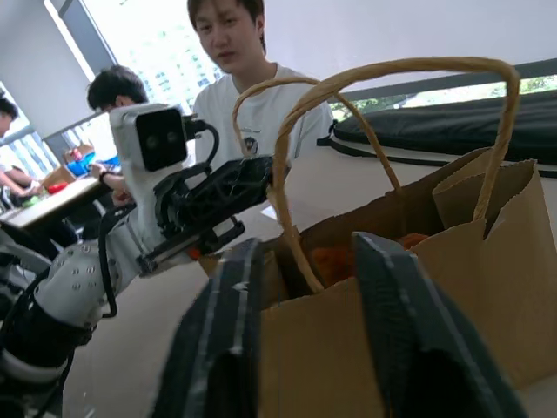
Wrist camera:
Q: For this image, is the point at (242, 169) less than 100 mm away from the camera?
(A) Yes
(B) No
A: B
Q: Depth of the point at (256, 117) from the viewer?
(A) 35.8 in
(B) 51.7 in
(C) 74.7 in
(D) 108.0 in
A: A
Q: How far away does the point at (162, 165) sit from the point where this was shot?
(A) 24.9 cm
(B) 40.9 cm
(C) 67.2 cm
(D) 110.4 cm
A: A
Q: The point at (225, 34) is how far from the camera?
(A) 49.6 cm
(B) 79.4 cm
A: B
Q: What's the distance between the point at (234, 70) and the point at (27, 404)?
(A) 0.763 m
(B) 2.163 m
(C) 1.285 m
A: A
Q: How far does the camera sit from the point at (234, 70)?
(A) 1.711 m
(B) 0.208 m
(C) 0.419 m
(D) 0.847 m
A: D
